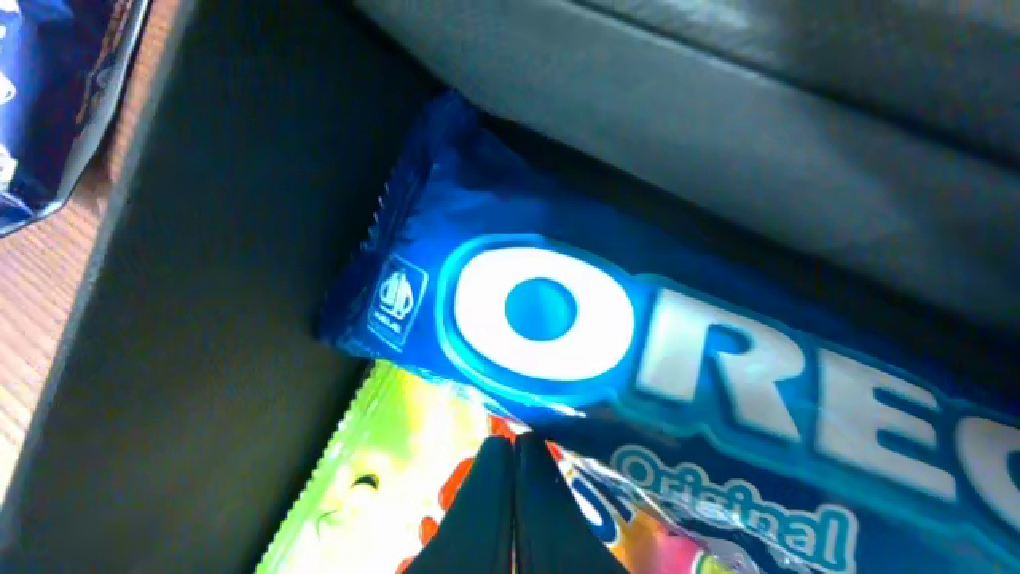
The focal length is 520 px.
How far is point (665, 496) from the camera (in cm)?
8.3
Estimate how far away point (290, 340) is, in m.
0.10
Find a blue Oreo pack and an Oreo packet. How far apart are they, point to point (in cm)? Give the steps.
Blue Oreo pack: pixel (816, 456), depth ~ 8.1 cm
Oreo packet: pixel (69, 39), depth ~ 14.3 cm
Difference across the image ~ 19.6 cm
Depth difference = 14.3 - 8.1 = 6.2 cm
Distance = sqrt(difference across the image**2 + depth difference**2) = sqrt(19.6**2 + 6.2**2) = 20.6 cm
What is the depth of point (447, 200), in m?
0.10
